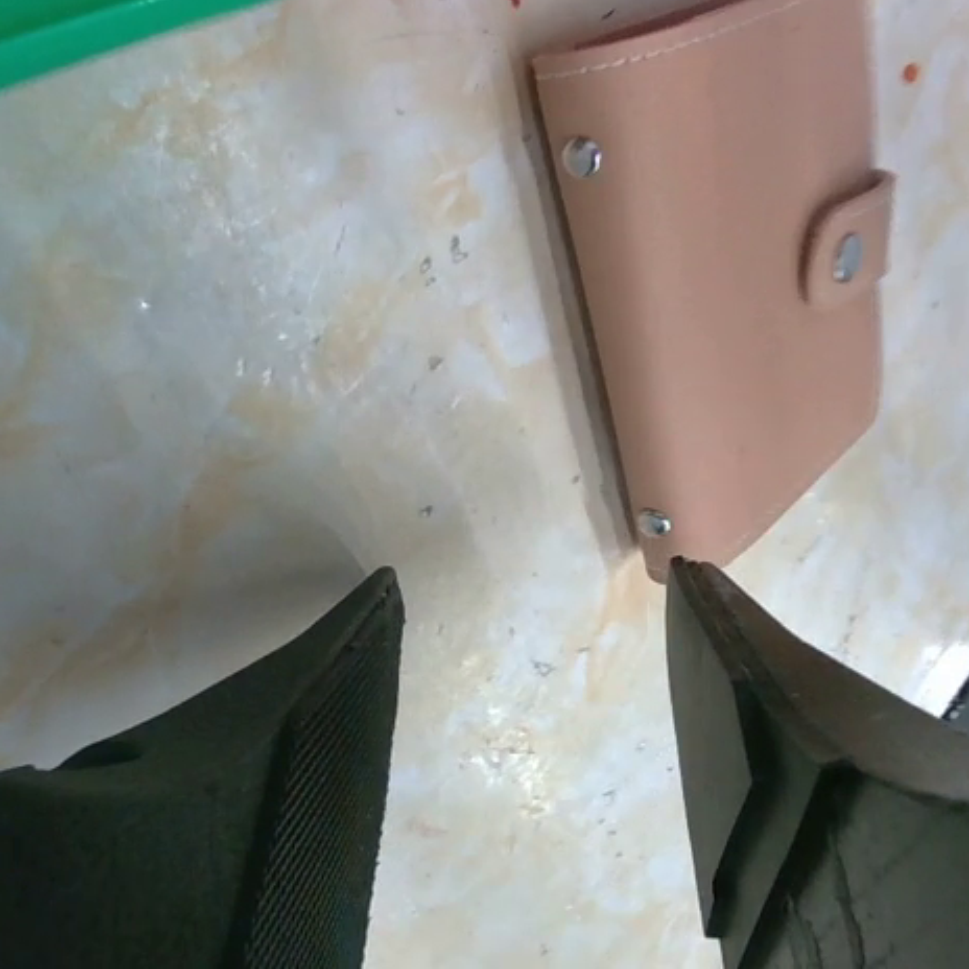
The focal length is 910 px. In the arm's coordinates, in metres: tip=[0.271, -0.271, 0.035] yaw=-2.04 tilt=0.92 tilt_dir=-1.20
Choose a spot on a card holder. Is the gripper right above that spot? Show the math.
Card holder: pixel (725, 191)
Where the gripper would land: (464, 550)
Gap right in the image ≈ 0.045 m
Gap up in the image ≈ 0.064 m
Image right, in the arm's axes = (cos(yaw), sin(yaw)) = (cos(-2.04), sin(-2.04)) = (-0.452, -0.892)
Image up, in the arm's axes = (-sin(yaw), cos(yaw)) = (0.892, -0.452)
Move = gap right × image right + gap up × image up = 0.045 × (-0.452, -0.892) + 0.064 × (0.892, -0.452) = (0.037, -0.069) m
New position = tip + move = (0.271, -0.271) + (0.037, -0.069) = (0.308, -0.340) m
Length of the move = √(0.037² + (-0.069)²) = 0.078 m
Lined up (within 0.02 m)? 0.078 ≥ 0.02, so no
